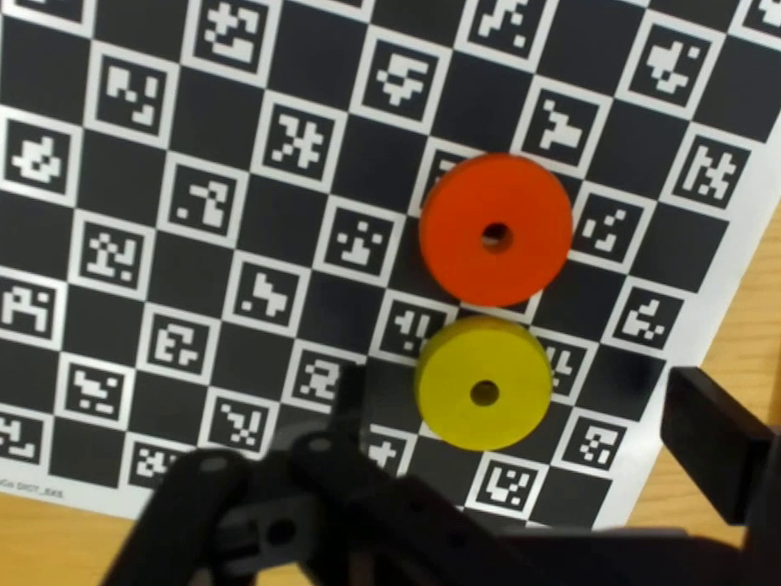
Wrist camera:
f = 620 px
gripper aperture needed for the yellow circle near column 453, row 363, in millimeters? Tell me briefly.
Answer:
About 36 millimeters.
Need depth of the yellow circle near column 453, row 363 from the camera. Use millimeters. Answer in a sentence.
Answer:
The camera is 159 millimeters from the yellow circle near column 453, row 363.
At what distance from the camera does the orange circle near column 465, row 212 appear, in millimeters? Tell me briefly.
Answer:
Roughly 146 millimeters from the viewpoint.
